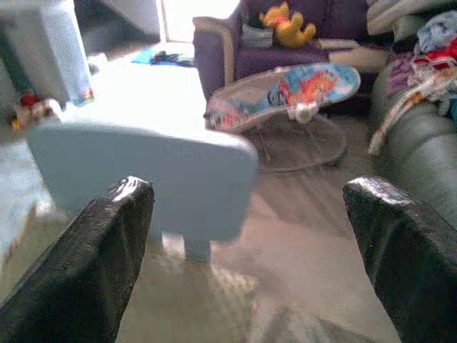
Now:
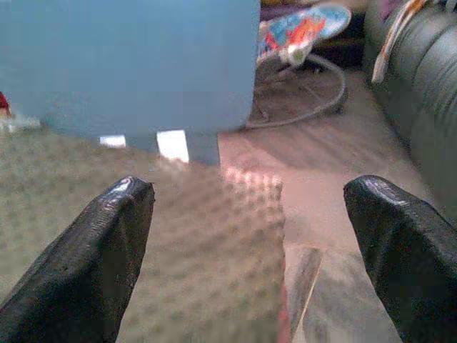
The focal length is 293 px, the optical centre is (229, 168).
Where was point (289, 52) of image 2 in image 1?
[297, 110]
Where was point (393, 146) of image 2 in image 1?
hidden
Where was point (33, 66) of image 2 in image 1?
[71, 171]
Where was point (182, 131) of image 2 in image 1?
[182, 235]
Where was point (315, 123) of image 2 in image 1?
[312, 174]
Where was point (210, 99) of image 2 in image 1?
[208, 219]
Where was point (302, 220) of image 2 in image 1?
[282, 276]
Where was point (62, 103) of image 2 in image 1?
[89, 199]
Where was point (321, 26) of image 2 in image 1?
[332, 84]
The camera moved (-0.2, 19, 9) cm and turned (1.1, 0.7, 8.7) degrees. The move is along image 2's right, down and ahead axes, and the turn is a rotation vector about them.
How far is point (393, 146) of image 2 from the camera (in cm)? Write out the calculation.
Match in image 1: hidden, so can't triangulate
Depth ~ 106.2 cm
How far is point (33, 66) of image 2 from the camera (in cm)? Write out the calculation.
Match in image 1: (71, 171)
Lens distortion: small
With the camera's turn undone = (71, 171) rotated by (-1.1, -0.7, -8.7) degrees = (69, 201)
Parallax in y = 201 - 66 = 135 px
Pixels from centre = 201 - 168 = 33 px
Depth = (focal length * move down - pixels from centre * move ahead) / parallax = (293 * 19 - 33 * 9) / 135 = (5567 - 297) / 135 = 5270 / 135 = 39.0 cm
